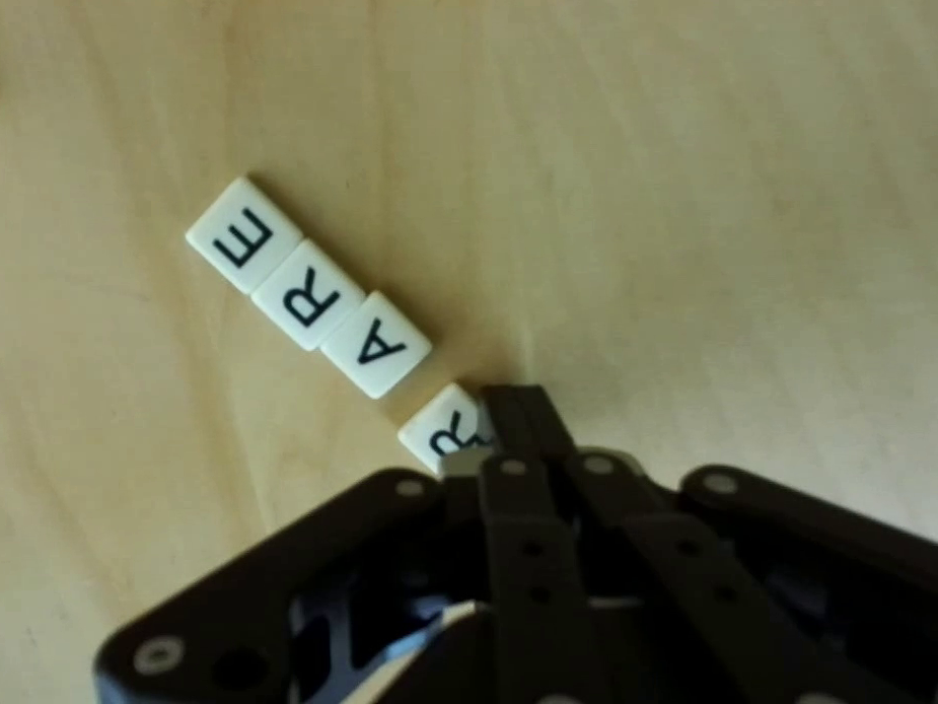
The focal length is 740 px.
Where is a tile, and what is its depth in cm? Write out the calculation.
Location: (375, 347)
Edges: (348, 376), (405, 317)
Size in pixels = sqrt((405 - 348)^2 + (376 - 317)^2) = 82 px
Physical size ≈ 1.8 cm
Depth = focal length * physical size / size in pixels = 740 * 1.8 / 82 = 16.2 cm
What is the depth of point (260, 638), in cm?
8.9
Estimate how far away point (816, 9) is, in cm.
14.3
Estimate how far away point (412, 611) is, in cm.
12.3
